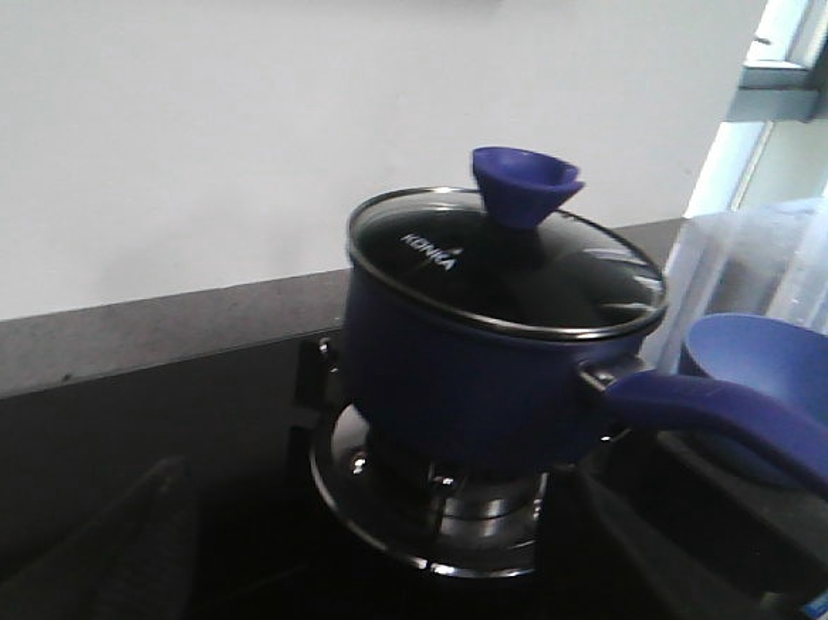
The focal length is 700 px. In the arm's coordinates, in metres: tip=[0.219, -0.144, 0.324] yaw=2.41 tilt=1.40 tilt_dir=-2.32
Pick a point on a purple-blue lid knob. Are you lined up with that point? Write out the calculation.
Purple-blue lid knob: pixel (523, 185)
Going straight down, the gripper lands: below the picture
Gap right in the picture ≈ 0.074 m
Gap up in the picture ≈ 0.226 m
Picture right, in the arm's axes = (cos(yaw), sin(yaw)) = (cos(2.41), sin(2.41)) = (-0.744, 0.668)
Picture up, in the arm's axes = (-sin(yaw), cos(yaw)) = (-0.668, -0.744)
Move = gap right * picture right + gap up * picture up = 0.074 * (-0.744, 0.668) + 0.226 * (-0.668, -0.744) = (-0.206, -0.119) m
Target = tip + move = (0.219, -0.144) + (-0.206, -0.119) = (0.013, -0.263) m
Length of the move = sqrt((-0.206)^2 + (-0.119)^2) = 0.238 m
Lined up (within 0.02 m)? 0.238 >= 0.02, so no
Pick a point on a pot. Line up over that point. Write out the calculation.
Pot: pixel (502, 312)
Going straight down, the gripper lands: below the picture
Gap right in the picture ≈ 0.063 m
Gap up in the picture ≈ 0.175 m
Picture right, in the arm's axes = (cos(yaw), sin(yaw)) = (cos(2.41), sin(2.41)) = (-0.744, 0.668)
Picture up, in the arm's axes = (-sin(yaw), cos(yaw)) = (-0.668, -0.744)
Move = gap right * picture right + gap up * picture up = 0.063 * (-0.744, 0.668) + 0.175 * (-0.668, -0.744) = (-0.164, -0.088) m
Target = tip + move = (0.219, -0.144) + (-0.164, -0.088) = (0.055, -0.232) m
Length of the move = sqrt((-0.164)^2 + (-0.088)^2) = 0.186 m
Already lined up (within 0.02 m)? 0.186 >= 0.02, so no
